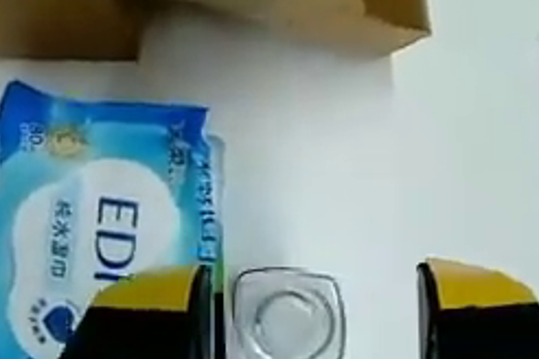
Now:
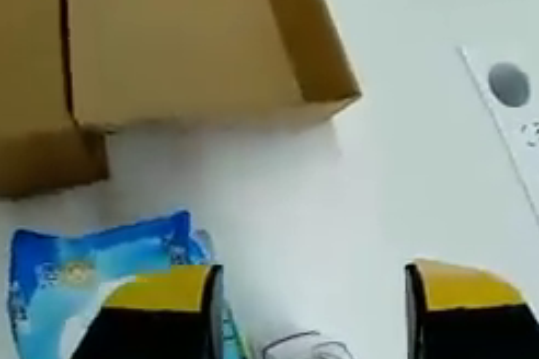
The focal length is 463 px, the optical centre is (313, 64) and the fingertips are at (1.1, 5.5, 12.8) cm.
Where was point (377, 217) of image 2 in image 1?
[410, 173]
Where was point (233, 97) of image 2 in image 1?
out of view
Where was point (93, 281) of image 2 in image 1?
[80, 156]
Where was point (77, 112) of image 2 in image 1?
out of view
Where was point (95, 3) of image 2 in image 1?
out of view
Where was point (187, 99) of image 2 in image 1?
out of view
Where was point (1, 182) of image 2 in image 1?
[19, 32]
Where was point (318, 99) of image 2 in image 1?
[381, 17]
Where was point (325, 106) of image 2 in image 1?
[387, 32]
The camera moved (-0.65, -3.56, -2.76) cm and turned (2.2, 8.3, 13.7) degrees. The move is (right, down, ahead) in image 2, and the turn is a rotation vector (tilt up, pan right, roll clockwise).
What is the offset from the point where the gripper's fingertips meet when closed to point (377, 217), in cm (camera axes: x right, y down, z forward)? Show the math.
Match in image 1: (410, 173)
Lens distortion: too large to triangulate
Depth ≈ 28.1 cm
Right of the camera ≈ 4.1 cm
Down from the camera ≈ 9.8 cm
Offset = (right, down, depth) - fingertips = (4.1, 9.8, 28.1) - (1.1, 5.5, 12.8) = (3.0, 4.3, 15.3) cm
Between the fingers? no
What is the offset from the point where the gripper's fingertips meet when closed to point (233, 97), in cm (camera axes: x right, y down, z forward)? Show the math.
Match in image 1: out of view, so can't triangulate
Depth ≈ 25.8 cm
Right of the camera = (x - centre x) · depth / focal length = (233 - 313) · 25.8 / 463 = -4.5 cm
Down from the camera = (y - centre y) · depth / focal length = (97 - 64) · 25.8 / 463 = 1.8 cm
Offset = (right, down, depth) - fingertips = (-4.5, 1.8, 25.8) - (1.1, 5.5, 12.8) = (-5.6, -3.7, 13.0) cm
Between the fingers? no
